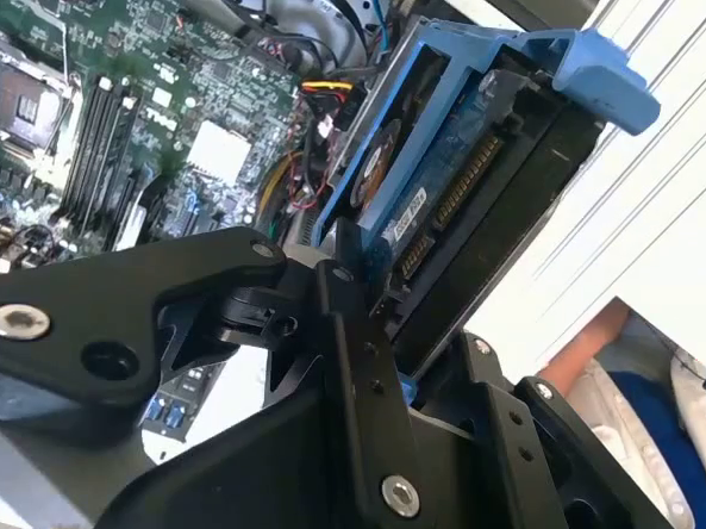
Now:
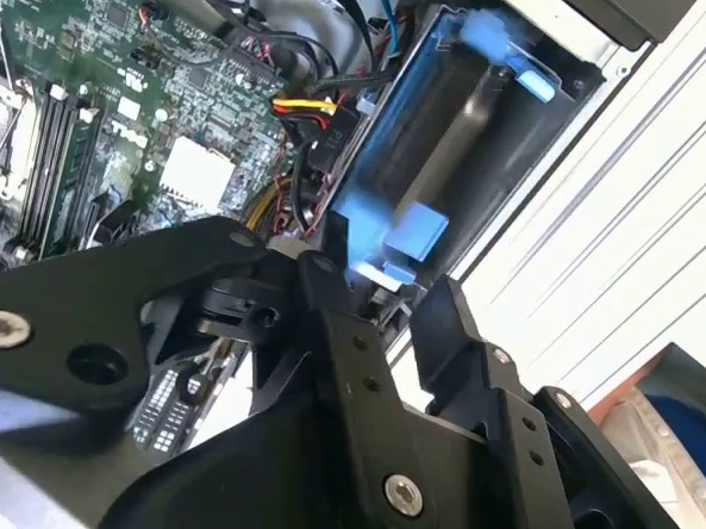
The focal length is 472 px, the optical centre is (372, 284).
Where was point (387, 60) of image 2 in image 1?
[380, 55]
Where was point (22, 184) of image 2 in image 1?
[66, 163]
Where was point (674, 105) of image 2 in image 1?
hidden
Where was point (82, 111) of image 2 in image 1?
[125, 99]
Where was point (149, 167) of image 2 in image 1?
[177, 147]
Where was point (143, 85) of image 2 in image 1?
[175, 77]
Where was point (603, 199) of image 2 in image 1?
hidden
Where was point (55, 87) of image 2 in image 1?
[103, 80]
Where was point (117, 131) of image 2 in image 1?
[151, 117]
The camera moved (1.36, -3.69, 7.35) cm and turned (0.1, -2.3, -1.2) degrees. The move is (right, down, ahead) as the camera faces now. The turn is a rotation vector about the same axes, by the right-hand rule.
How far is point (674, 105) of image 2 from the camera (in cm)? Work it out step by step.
Match in image 1: hidden, so can't triangulate
Estimated depth ≈ 34.1 cm
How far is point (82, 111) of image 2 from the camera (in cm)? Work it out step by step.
Match in image 1: (125, 99)
Lens distortion: small
Without the rotation = (125, 99) rotated by (-0.1, 2.3, 1.2) degrees = (153, 99)
Disparity in x = 153 − 82 = 71 px
Pixels from centre = 153 − 372 = -219 px
Depth = (focal length × move right − pixels from centre × move ahead) / disparity = (472 × 1.36 − (-219) × 7.35) / 71 = (641.92 − (-1609.65)) / 71 = 2251.57 / 71 = 31.7 cm
